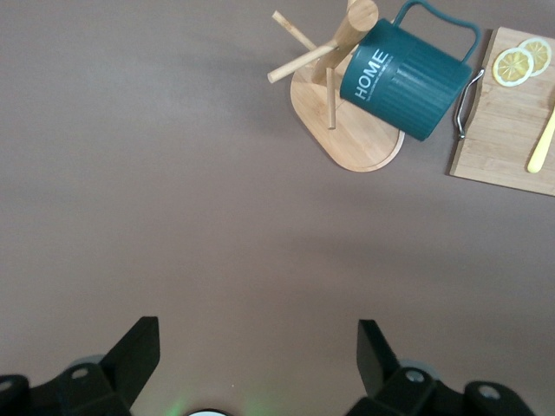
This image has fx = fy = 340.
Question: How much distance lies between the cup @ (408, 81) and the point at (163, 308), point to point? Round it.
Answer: 55 cm

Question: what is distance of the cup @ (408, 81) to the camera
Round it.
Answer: 30 cm

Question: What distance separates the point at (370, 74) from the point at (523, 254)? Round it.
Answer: 53 cm

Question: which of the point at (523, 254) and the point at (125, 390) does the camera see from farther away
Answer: the point at (523, 254)

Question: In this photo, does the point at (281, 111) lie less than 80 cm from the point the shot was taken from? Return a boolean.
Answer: true

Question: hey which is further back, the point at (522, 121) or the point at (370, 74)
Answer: the point at (522, 121)

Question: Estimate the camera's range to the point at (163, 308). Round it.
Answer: 63 cm

